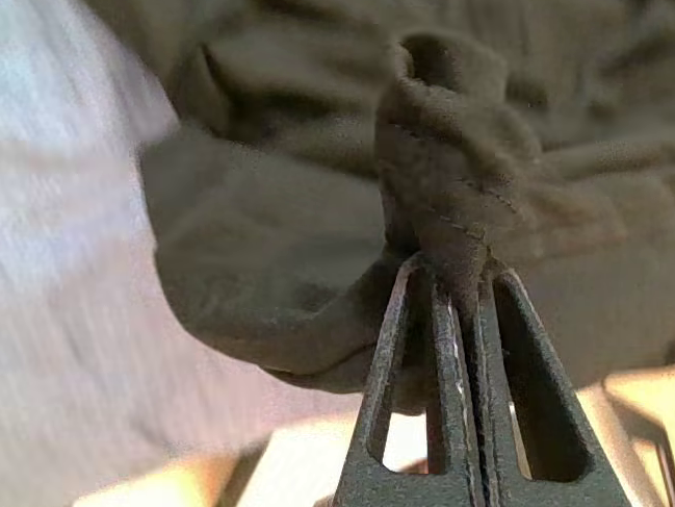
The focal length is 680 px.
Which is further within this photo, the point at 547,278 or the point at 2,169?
the point at 2,169

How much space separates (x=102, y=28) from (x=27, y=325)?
110mm

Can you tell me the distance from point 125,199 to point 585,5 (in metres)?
0.209

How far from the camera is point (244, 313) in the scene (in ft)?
0.579

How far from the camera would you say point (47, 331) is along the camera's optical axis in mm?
257

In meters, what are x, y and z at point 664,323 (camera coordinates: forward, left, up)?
(0.206, -0.104, -0.022)

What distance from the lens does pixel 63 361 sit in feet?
0.858

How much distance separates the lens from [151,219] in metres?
0.256

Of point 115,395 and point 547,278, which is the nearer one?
point 547,278

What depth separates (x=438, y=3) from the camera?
277 millimetres

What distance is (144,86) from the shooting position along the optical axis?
0.259m

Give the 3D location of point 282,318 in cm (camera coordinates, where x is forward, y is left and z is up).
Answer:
(17.0, 1.3, -1.6)

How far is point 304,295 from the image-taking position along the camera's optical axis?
0.178m

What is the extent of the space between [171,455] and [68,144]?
142 mm

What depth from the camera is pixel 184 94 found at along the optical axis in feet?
0.839

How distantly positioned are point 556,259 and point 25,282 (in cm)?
18.5
